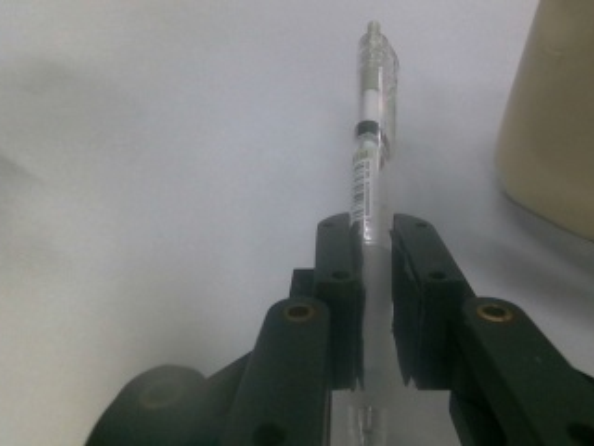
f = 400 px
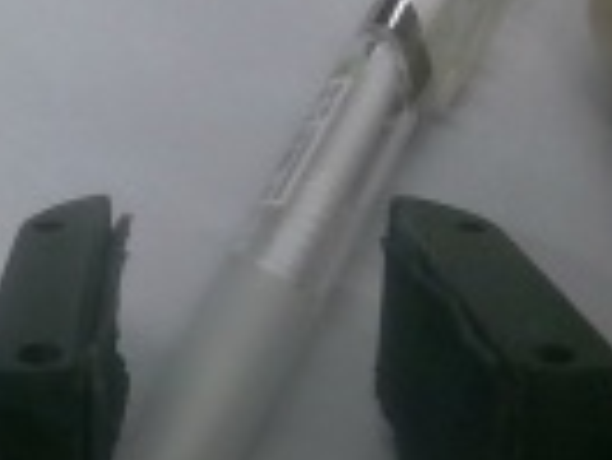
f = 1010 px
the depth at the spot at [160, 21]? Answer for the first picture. ~25.7 centimetres
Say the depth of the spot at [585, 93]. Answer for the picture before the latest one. ~9.1 centimetres
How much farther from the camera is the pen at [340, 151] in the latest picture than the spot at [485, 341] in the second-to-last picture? 5.8 centimetres
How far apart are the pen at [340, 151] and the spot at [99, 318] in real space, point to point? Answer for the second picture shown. ~4.8 centimetres
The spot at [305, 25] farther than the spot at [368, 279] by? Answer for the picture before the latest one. ~14.0 centimetres
